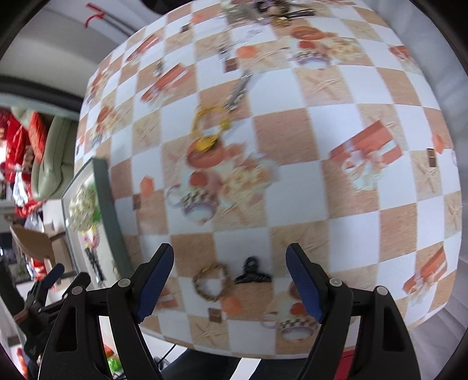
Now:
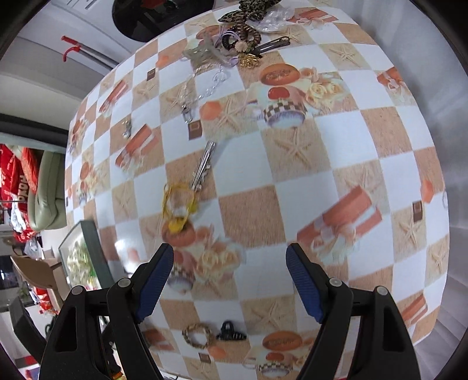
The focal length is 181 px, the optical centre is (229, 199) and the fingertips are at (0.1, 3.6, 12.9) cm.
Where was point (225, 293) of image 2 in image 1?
[252, 218]
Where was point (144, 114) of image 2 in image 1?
[178, 57]
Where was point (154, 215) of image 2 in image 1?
[179, 139]
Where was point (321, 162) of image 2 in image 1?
[345, 97]
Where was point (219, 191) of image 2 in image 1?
[254, 112]
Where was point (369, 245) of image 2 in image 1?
[394, 177]
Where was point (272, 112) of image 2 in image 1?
[302, 56]
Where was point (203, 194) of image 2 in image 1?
[238, 114]
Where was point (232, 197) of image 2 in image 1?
[267, 116]
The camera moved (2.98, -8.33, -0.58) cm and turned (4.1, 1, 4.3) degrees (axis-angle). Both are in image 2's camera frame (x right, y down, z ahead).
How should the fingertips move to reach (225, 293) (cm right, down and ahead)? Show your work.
Same point in image 1: (252, 218)
Lens distortion: too large to triangulate
Depth by eye ~ 20.4 cm
Right of the camera ~ -0.6 cm
Down from the camera ~ 11.7 cm
Offset = (right, down, depth) - fingertips = (-0.6, 11.7, 20.4) - (0.1, 3.6, 12.9) = (-0.7, 8.1, 7.5) cm
Between the fingers? no
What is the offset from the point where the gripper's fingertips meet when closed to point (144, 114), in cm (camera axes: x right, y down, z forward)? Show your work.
Same point in image 1: (178, 57)
Lens distortion: too large to triangulate
Depth by eye ~ 25.4 cm
Right of the camera ~ -14.2 cm
Down from the camera ~ -14.2 cm
Offset = (right, down, depth) - fingertips = (-14.2, -14.2, 25.4) - (0.1, 3.6, 12.9) = (-14.3, -17.8, 12.5) cm
Between the fingers? no
